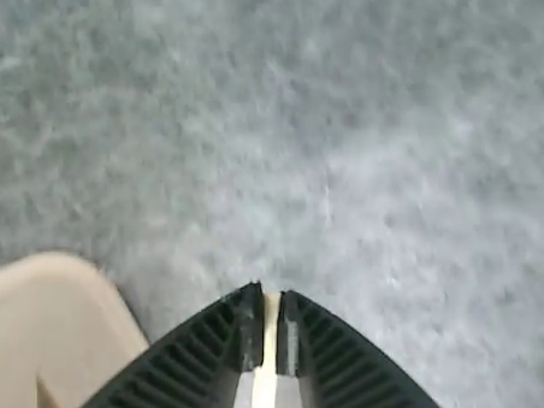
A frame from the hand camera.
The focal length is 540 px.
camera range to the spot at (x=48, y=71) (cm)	15.5
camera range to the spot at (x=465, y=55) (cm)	14.1
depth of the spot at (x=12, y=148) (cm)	16.5
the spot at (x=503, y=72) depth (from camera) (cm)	14.1
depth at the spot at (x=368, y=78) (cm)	14.6
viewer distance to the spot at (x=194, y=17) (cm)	14.5
